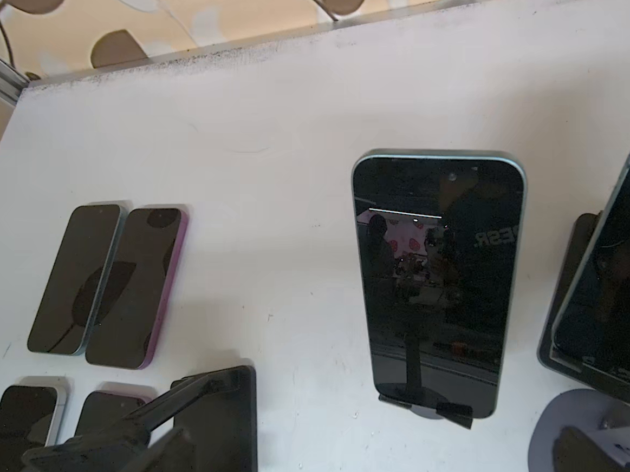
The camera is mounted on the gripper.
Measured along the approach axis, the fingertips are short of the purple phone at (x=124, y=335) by 20.4 centimetres.
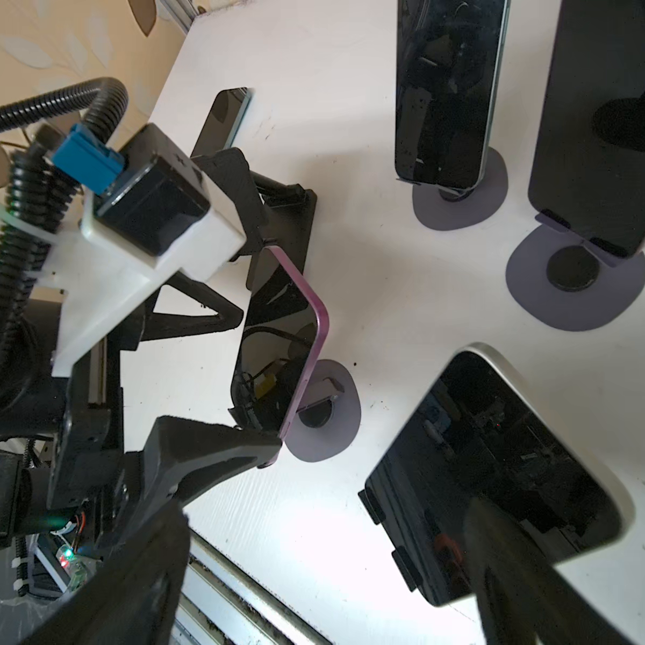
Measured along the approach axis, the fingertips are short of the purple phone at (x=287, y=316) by 12.9 centimetres.
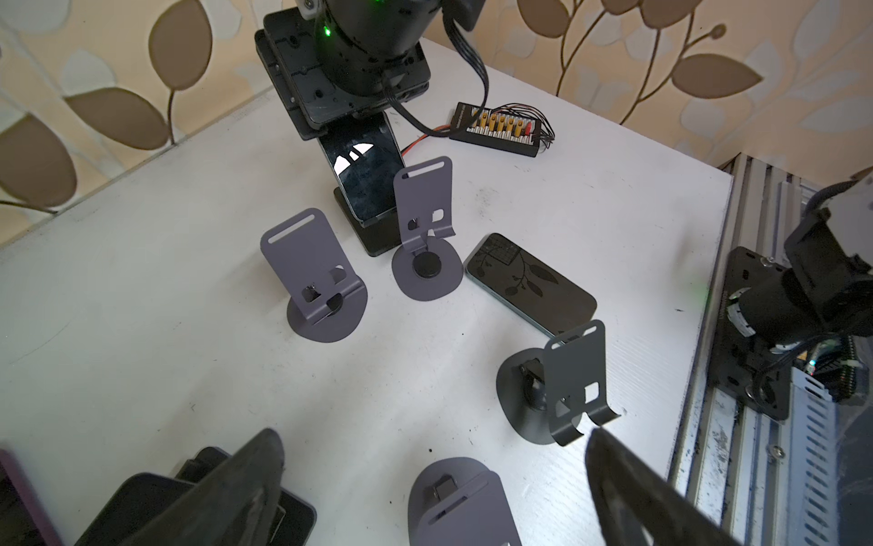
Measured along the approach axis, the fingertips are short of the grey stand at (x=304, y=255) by 17.7 centimetres.
